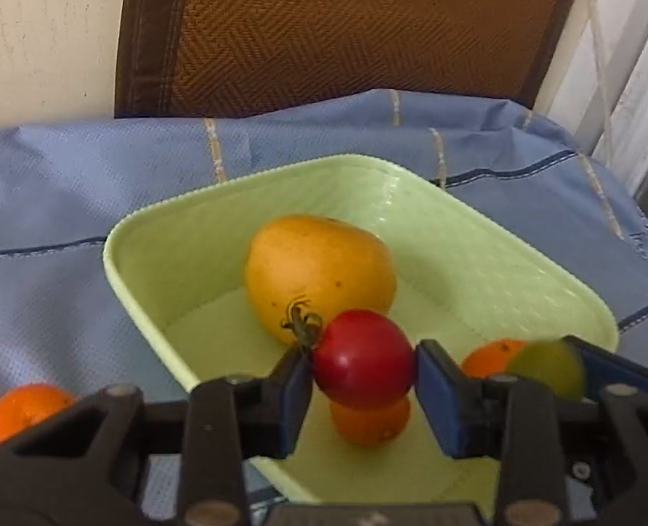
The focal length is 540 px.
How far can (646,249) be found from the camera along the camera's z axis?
40.5cm

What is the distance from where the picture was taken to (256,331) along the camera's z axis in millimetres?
247

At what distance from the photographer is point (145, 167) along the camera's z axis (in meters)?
0.31

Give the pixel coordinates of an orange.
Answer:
(368, 421)

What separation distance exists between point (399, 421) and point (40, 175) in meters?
0.25

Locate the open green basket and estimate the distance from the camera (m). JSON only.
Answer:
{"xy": [475, 237], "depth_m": 0.270}

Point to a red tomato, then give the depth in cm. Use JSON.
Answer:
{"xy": [362, 360], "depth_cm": 14.4}

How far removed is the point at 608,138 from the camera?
0.49m

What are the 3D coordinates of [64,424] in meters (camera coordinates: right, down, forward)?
(-0.046, 0.029, 0.084)

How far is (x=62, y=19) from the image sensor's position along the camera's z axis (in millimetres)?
276

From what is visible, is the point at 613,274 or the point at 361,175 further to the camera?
the point at 613,274

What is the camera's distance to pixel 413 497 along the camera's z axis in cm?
19.4

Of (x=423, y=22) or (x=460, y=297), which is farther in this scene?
(x=423, y=22)

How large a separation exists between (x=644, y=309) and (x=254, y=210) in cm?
26.8

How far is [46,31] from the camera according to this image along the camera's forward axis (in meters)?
0.28

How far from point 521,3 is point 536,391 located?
1.332 ft

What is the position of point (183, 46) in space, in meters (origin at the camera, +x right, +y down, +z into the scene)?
(-0.089, -0.132, 0.307)

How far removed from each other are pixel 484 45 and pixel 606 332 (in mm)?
291

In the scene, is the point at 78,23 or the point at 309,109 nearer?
the point at 78,23

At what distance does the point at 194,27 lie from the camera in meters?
0.30
